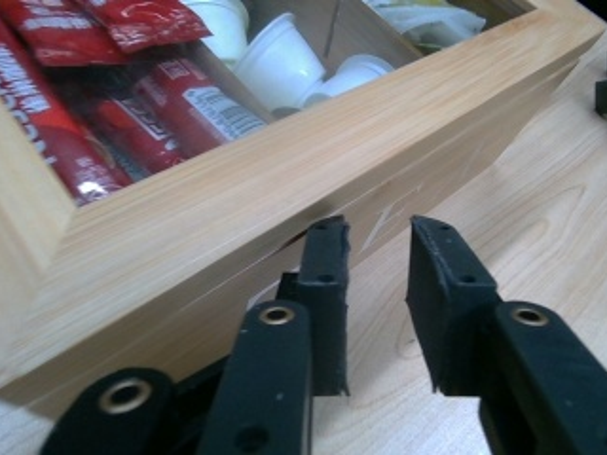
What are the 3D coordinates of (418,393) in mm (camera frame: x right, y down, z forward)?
(46, 66, 160)

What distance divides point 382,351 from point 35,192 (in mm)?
133

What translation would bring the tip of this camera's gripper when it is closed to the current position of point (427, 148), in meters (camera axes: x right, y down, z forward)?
(0.017, -0.030, 0.008)

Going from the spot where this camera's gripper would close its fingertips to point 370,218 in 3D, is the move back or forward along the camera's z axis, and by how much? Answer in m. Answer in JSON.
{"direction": "forward", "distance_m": 0.022}

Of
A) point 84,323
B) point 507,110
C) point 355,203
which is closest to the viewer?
point 84,323

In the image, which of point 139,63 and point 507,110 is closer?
point 139,63

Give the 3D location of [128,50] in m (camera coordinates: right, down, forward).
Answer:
(-0.048, -0.048, 0.115)

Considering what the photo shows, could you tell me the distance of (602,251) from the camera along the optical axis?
0.715 ft

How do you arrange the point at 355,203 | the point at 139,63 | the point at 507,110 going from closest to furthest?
the point at 355,203 < the point at 139,63 < the point at 507,110

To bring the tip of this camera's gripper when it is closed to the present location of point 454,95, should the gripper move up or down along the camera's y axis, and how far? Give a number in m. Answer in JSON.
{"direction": "up", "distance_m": 0.046}

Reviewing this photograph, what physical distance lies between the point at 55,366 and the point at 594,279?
0.239m

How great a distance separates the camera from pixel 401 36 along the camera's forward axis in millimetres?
155

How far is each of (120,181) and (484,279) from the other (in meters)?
0.086

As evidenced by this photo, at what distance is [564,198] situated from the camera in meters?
0.234

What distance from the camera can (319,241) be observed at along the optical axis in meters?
0.081

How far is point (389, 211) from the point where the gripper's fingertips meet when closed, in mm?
42

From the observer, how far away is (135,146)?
0.419ft

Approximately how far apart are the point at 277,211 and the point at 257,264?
13 millimetres

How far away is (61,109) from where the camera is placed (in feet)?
0.351

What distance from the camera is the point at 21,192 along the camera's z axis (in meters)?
0.079

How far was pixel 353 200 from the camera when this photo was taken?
10.8 cm

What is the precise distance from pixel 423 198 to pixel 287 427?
0.461 feet

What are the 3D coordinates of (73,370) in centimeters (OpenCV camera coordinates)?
(-4.0, 2.5, 7.5)

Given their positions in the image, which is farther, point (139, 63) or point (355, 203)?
point (139, 63)

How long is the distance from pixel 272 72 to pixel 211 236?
108mm

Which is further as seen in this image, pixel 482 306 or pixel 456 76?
pixel 456 76

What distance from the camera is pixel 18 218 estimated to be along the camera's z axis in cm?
7.6
